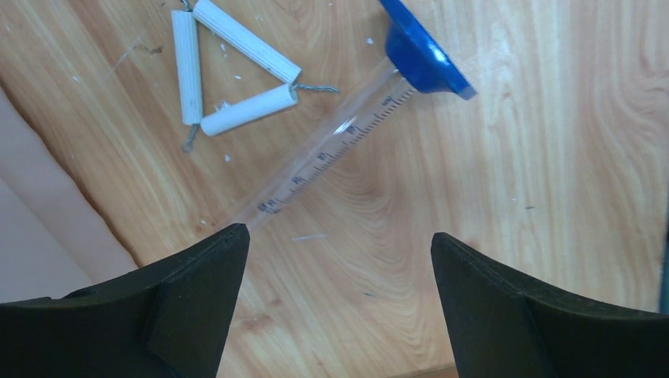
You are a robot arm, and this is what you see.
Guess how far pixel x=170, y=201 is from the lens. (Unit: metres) ~0.216 metres
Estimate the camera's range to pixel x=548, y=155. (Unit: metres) ~0.186 metres
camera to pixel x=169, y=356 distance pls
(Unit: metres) ~0.084 metres
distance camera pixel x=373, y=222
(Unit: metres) ~0.214 metres
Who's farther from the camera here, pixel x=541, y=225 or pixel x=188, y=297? pixel x=541, y=225
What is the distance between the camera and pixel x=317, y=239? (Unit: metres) ~0.223 metres
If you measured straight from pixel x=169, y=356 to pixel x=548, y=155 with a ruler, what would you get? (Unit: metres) ~0.198 metres
